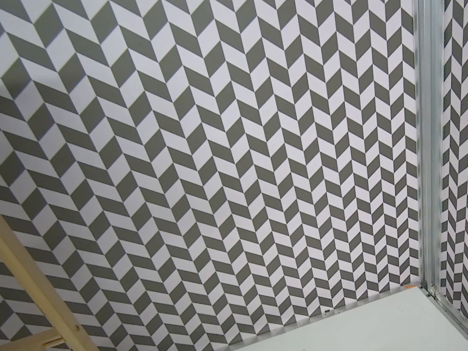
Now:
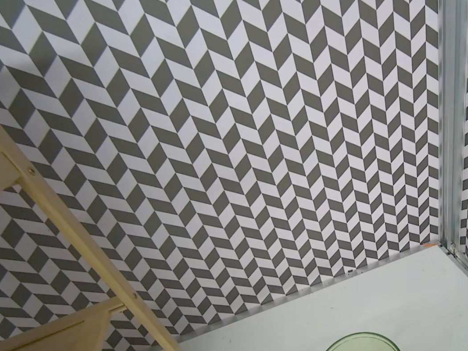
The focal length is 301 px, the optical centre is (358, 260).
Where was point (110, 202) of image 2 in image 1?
[70, 229]
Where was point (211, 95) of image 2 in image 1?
[189, 128]
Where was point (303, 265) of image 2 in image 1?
[277, 303]
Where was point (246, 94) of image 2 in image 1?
[225, 128]
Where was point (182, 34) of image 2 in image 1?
[164, 69]
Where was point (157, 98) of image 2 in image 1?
[133, 128]
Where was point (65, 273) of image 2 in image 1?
[9, 303]
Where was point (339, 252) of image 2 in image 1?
[316, 291]
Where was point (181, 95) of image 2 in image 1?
[158, 126]
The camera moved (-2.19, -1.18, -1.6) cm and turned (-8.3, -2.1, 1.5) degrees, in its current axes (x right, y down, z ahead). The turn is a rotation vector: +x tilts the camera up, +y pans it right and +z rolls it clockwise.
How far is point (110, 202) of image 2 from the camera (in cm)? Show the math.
In image 1: (70, 229)
Lens distortion: small
Without the rotation = (70, 229) rotated by (8.3, 2.1, -1.5) degrees = (83, 193)
Parallax in x = 83 - 110 = -27 px
Pixels from centre = 83 - 358 = -275 px
Depth = (focal length · move right - pixels from centre · move ahead) / parallax = (301 · (-2.19) - (-275) · (-1.6)) / (-27) = (-659.19 - 440) / (-27) = -1099.19 / (-27) = 40.7 cm
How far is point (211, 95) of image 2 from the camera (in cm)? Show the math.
In image 1: (189, 128)
Lens distortion: small, but non-square pixels can throw off triangulation
Depth by eye ≈ 39.3 cm
